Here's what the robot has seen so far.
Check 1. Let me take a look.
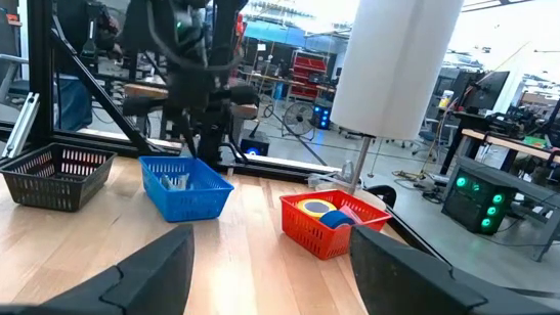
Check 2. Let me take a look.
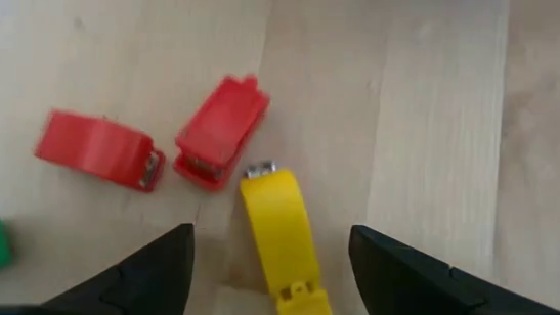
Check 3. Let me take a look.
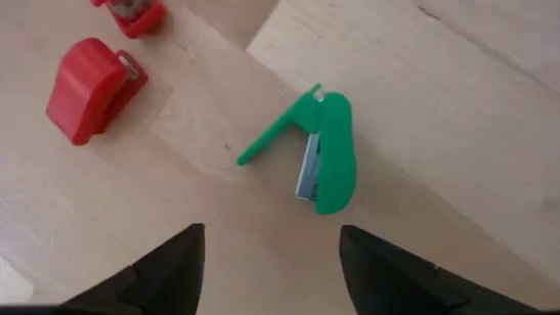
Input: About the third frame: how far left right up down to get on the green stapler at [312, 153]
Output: 1.2 cm to the right, then 2.6 cm up
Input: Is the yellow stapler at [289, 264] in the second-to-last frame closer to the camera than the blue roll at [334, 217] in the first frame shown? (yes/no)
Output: yes
